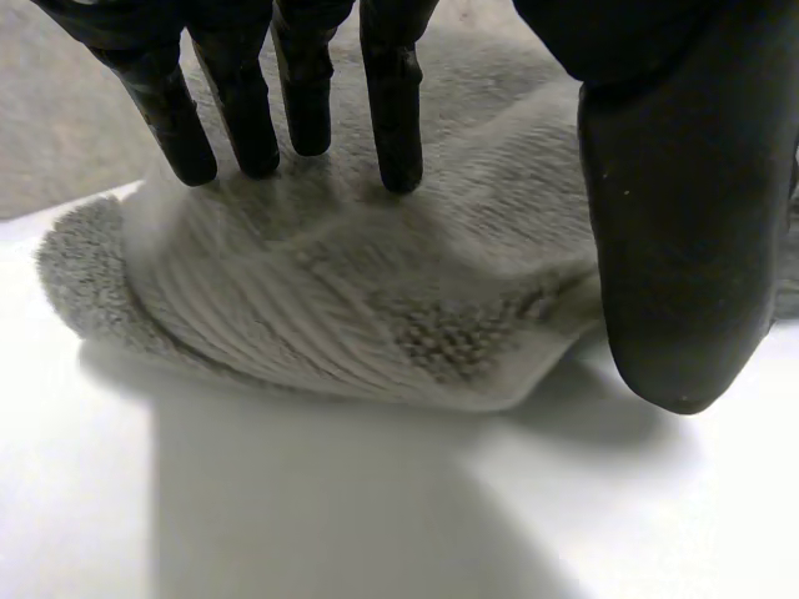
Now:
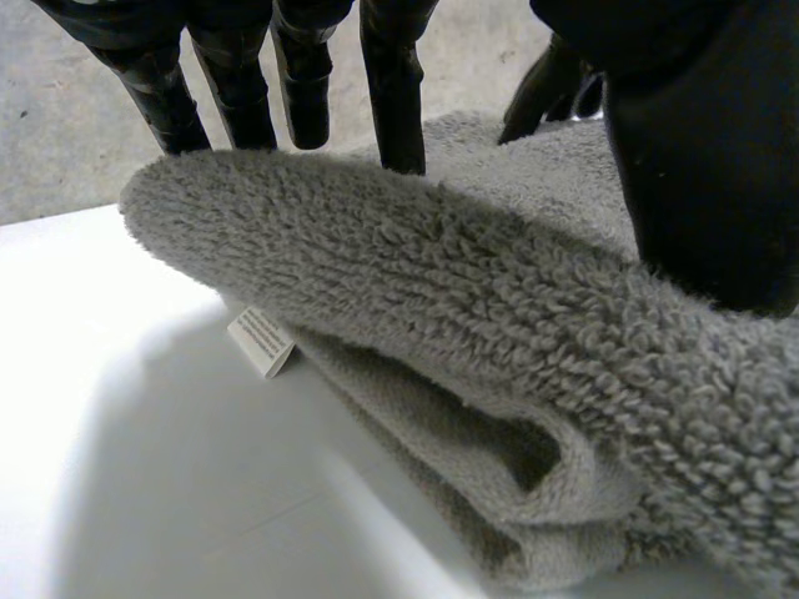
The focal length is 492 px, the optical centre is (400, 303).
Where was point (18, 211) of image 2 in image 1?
[135, 170]
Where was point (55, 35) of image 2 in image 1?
out of view
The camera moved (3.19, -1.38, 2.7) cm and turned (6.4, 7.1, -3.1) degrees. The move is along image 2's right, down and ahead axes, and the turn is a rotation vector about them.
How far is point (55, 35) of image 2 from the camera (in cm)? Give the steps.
Match in image 1: out of view, so can't triangulate
Depth ≈ 46.9 cm
